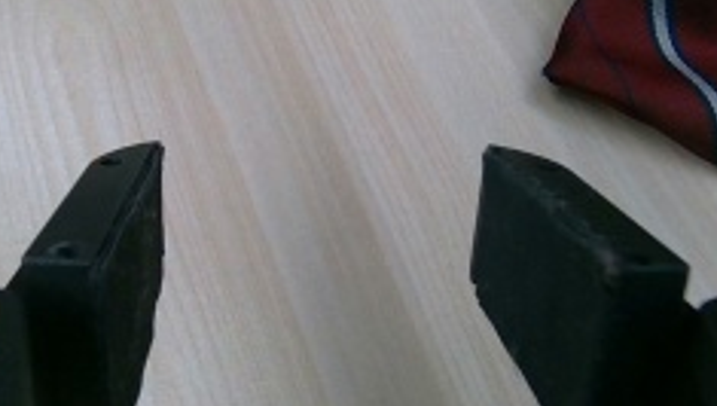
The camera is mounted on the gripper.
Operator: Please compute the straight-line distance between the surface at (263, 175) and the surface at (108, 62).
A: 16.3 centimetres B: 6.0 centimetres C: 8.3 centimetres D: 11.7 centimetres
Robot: B
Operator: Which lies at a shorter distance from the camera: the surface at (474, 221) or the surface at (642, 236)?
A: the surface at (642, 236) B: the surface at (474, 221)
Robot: A
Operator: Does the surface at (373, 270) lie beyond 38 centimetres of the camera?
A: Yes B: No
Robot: B
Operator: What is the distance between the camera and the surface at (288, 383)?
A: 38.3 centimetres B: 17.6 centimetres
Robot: B
